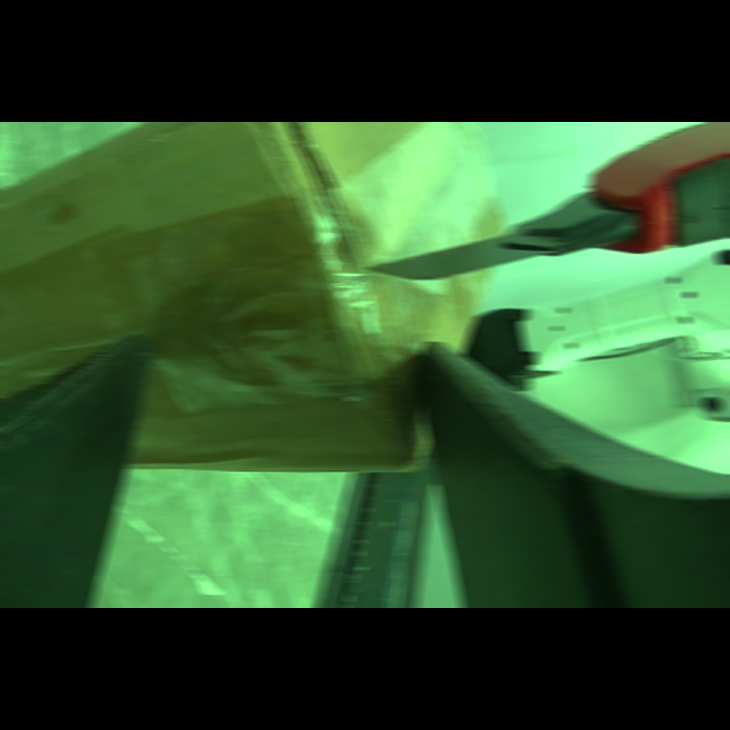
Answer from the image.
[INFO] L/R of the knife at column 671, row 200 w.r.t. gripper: Right.
